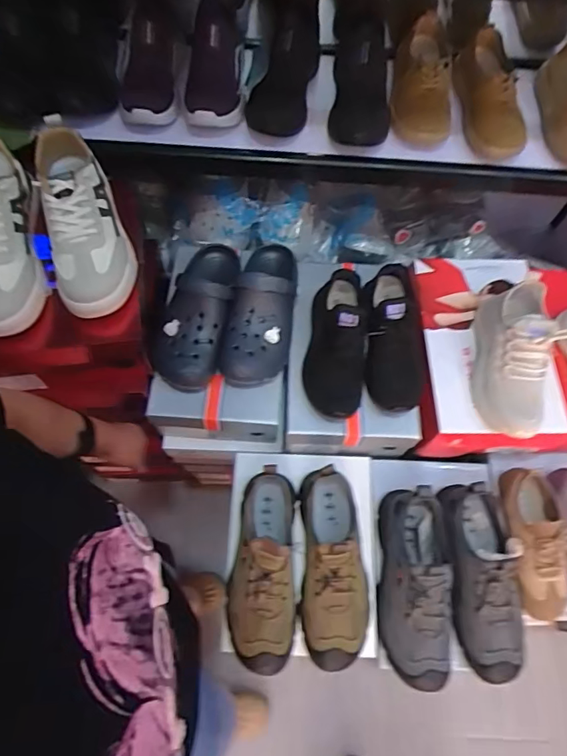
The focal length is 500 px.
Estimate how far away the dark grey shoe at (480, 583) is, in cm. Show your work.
Edges: (473, 483), (497, 683)
Physical size across the view ≈ 28.8 cm
Size in the image = sqrt((497 - 473)^2 + (683 - 483)^2) = 201 px
Depth = focal length * physical size / size in the image = 500 * 28.8 / 201 = 71.6 cm
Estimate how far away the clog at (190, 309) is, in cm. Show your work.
Edges: (213, 244), (175, 389)
Physical size across the view ≈ 23.7 cm
Size in the image = sqrt((213 - 175)^2 + (389 - 244)^2) = 150 px
Depth = focal length * physical size / size in the image = 500 * 23.7 / 150 = 79.0 cm
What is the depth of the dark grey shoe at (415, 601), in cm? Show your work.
Edges: (415, 488), (414, 689)
Physical size across the view ≈ 28.7 cm
Size in the image = sqrt((415 - 414)^2 + (689 - 488)^2) = 201 px
Depth = focal length * physical size / size in the image = 500 * 28.7 / 201 = 71.4 cm
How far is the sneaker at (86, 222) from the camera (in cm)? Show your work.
Edges: (63, 125), (99, 318)
Physical size across the view ≈ 26.3 cm
Size in the image = sqrt((99 - 63)^2 + (318 - 125)^2) = 196 px
Depth = focal length * physical size / size in the image = 500 * 26.3 / 196 = 67.1 cm
